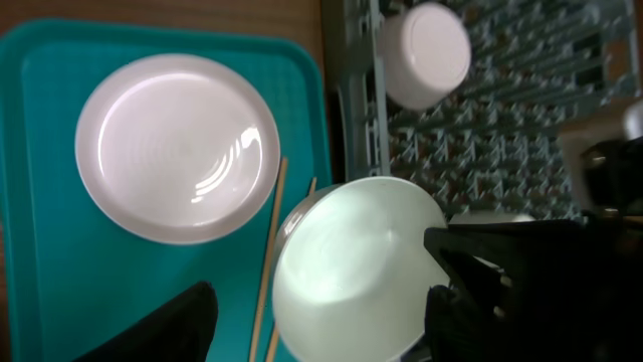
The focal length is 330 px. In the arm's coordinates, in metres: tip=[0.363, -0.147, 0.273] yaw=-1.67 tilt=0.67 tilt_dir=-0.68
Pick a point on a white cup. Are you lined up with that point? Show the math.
White cup: at (423, 38)
Where the gripper would land if it went straight down: (218, 235)
Offset right in the picture ~ 0.194 m
Offset up in the picture ~ 0.211 m
Picture right, in the arm's axes = (cos(yaw), sin(yaw)) = (cos(-1.67), sin(-1.67)) = (-0.099, -0.995)
Picture up, in the arm's axes = (-sin(yaw), cos(yaw)) = (0.995, -0.099)
Move = offset right * picture right + offset up * picture up = 0.194 * (-0.099, -0.995) + 0.211 * (0.995, -0.099) = (0.191, -0.214) m
New position = tip + move = (0.363, -0.147) + (0.191, -0.214) = (0.554, -0.361) m
Distance to move = sqrt(0.191**2 + (-0.214)**2) = 0.287 m
Lined up (within 0.02 m)? 0.287 >= 0.02, so no
